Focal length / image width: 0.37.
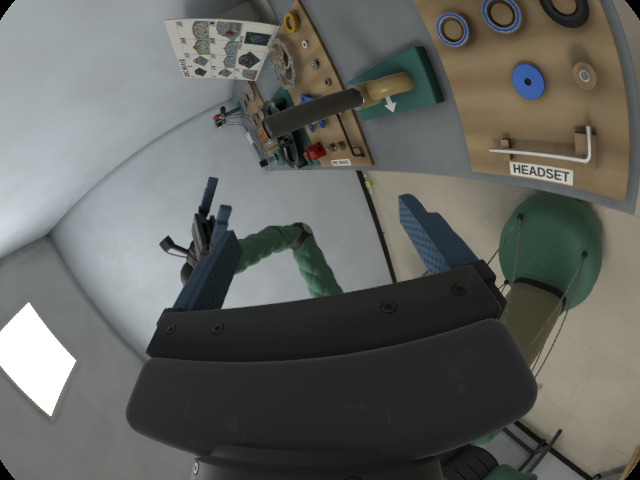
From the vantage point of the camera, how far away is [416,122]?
0.989 feet

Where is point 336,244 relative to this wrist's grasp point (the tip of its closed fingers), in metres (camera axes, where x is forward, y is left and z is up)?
(1.982, -0.154, -0.051)

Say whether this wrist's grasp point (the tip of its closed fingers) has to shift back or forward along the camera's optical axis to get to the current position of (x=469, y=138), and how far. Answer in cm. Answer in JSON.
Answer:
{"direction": "forward", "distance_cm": 7.6}

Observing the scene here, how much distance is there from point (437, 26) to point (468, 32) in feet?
0.124

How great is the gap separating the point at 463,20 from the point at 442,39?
1.46 inches

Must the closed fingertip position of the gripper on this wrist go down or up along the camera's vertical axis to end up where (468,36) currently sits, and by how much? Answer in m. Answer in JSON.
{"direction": "up", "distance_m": 0.191}

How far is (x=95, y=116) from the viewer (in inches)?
20.66

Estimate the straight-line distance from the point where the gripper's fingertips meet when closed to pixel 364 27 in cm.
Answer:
34.0

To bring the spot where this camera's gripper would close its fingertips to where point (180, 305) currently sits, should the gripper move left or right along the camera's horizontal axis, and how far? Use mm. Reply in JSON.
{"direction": "left", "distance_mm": 63}

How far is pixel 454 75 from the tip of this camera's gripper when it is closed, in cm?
24.2

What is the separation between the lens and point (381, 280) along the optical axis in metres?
2.485

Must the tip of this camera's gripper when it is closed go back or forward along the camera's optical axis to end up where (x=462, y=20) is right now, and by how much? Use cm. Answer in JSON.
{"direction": "back", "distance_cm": 2.8}

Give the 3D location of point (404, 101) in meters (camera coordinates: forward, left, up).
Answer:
(0.271, -0.117, 0.192)

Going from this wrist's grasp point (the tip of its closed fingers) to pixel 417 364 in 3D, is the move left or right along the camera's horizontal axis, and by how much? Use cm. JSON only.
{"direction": "right", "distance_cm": 2.4}

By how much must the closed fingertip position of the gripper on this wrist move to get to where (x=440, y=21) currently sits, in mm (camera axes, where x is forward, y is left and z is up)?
(-8, -129, 219)

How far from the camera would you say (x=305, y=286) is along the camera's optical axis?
213.0 cm

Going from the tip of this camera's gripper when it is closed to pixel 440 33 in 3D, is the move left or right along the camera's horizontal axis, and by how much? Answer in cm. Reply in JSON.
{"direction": "right", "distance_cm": 13.1}

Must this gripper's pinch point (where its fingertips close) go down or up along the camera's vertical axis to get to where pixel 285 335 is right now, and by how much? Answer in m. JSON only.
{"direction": "down", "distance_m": 0.035}

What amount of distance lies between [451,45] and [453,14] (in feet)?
0.122

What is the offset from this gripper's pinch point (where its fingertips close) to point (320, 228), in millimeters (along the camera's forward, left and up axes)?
(1876, -7, 90)
